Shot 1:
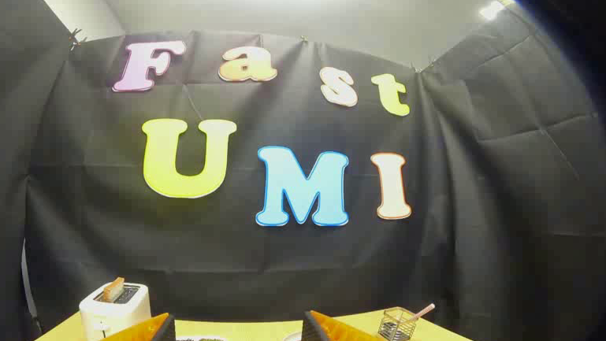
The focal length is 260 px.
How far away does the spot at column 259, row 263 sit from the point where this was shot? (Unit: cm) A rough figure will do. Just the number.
72
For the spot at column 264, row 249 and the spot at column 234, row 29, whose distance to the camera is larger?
spot at column 234, row 29
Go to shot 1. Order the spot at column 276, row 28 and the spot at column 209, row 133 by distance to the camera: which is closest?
spot at column 209, row 133
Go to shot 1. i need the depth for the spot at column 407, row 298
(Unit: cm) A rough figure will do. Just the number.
86
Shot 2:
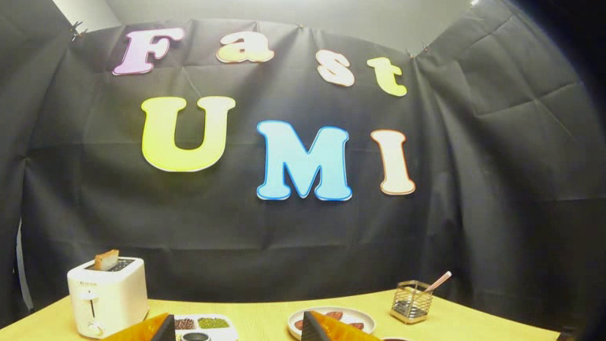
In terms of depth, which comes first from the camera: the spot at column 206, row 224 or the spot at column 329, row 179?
spot at column 206, row 224
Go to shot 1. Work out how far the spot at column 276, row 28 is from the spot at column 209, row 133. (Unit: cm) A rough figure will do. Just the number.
71
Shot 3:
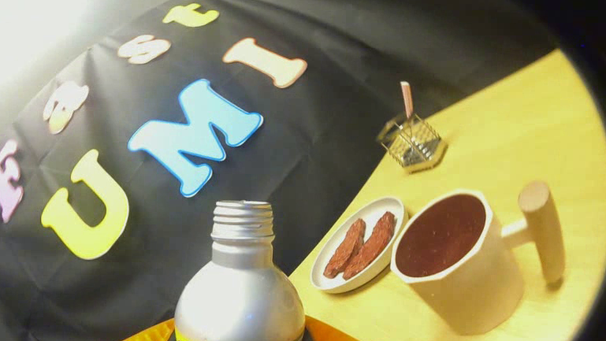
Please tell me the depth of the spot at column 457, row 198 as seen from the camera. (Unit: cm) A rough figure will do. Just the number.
15
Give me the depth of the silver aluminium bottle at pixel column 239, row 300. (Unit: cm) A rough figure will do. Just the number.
8
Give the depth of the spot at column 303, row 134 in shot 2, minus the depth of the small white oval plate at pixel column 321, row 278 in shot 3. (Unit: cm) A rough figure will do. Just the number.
52
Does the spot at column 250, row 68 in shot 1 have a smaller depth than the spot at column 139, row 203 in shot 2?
no
